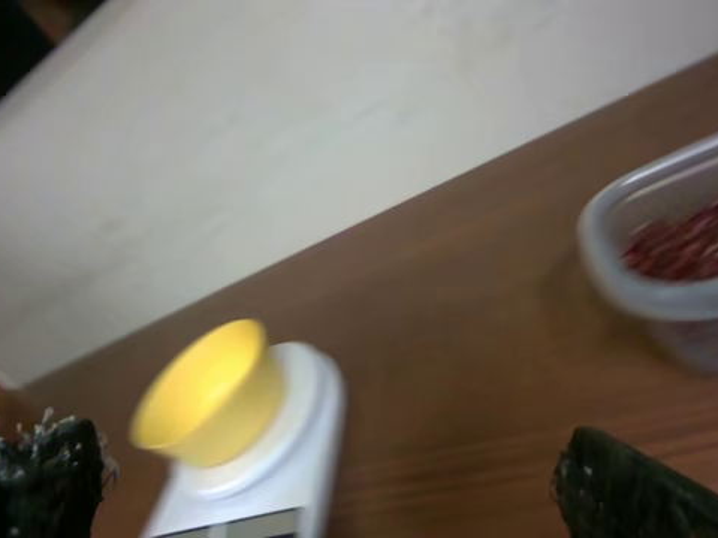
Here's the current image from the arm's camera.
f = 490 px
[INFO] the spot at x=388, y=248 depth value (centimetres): 55.5
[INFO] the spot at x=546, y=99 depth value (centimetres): 54.5
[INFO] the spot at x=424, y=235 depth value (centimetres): 53.1
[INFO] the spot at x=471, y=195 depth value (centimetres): 54.9
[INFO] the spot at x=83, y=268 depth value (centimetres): 76.8
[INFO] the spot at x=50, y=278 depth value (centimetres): 79.0
